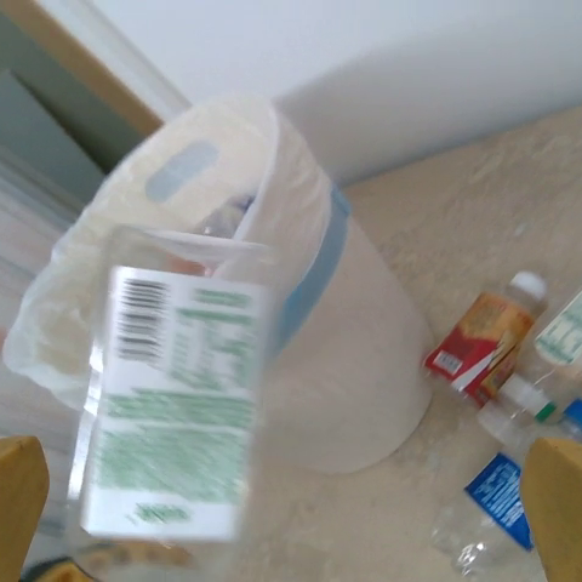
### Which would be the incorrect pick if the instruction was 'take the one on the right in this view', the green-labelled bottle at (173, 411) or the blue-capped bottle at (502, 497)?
The green-labelled bottle

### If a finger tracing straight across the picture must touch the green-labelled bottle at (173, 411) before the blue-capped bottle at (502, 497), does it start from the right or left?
Left

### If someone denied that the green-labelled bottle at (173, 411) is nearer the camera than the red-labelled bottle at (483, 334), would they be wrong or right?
Wrong

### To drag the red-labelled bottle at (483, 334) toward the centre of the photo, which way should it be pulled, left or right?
Left

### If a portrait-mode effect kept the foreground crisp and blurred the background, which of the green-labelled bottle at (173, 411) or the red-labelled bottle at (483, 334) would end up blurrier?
The red-labelled bottle

